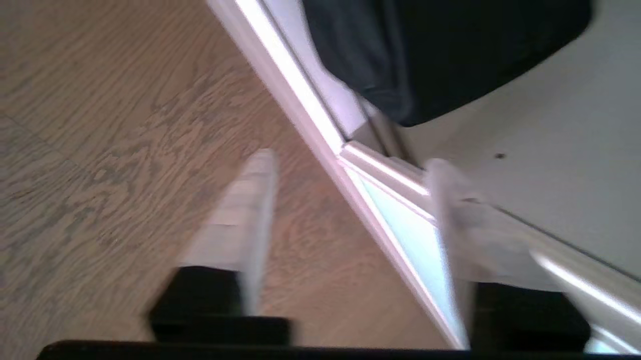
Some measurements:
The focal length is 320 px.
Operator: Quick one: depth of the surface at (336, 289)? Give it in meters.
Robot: 0.627 m
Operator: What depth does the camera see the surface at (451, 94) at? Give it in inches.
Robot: 11.6 in
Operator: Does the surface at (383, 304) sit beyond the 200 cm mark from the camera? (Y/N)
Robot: N
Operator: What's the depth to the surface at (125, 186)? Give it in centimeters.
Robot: 36.5 cm
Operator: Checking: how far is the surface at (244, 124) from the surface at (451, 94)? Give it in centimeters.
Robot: 24.1 cm
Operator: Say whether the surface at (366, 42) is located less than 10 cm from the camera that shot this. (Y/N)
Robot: N
